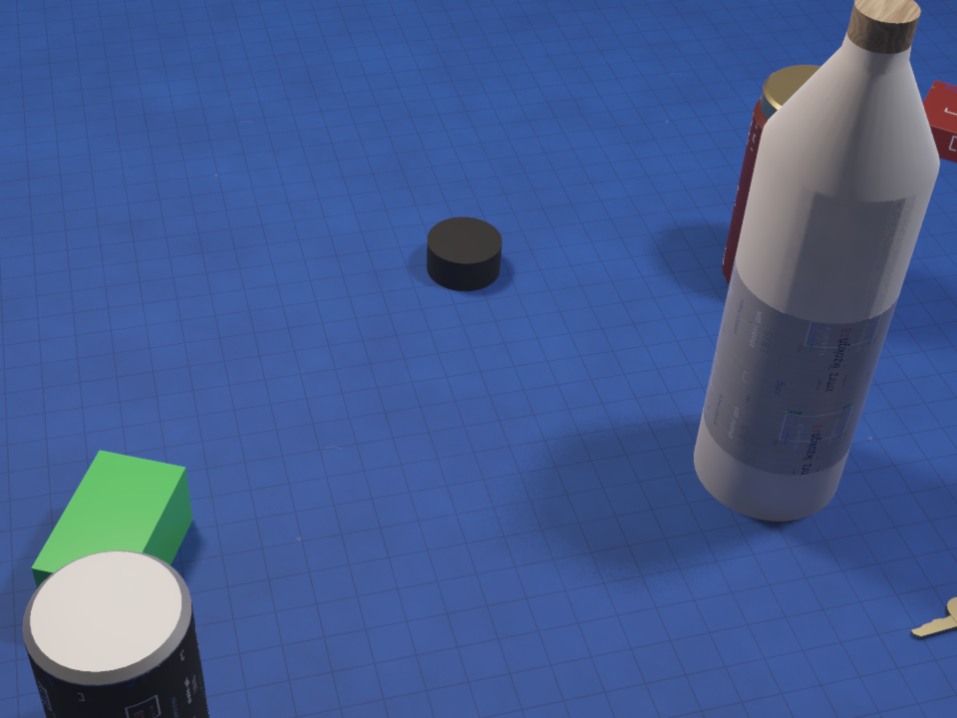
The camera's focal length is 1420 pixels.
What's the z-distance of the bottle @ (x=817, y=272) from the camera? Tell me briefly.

70.9 cm, roughly.

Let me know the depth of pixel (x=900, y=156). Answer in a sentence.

That's 67.4 cm.

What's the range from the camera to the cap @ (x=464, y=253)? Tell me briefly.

96.5 cm from the camera.

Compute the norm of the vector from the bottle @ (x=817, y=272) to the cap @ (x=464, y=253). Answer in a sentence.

My estimate is 31.4 cm.

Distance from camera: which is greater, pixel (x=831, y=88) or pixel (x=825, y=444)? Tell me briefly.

Probably pixel (x=825, y=444).

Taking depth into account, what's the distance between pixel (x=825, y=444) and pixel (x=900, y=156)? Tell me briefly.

Around 18.8 cm.

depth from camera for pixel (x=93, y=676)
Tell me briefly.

Roughly 61.0 cm from the viewpoint.

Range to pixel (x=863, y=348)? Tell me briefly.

Roughly 74.9 cm.

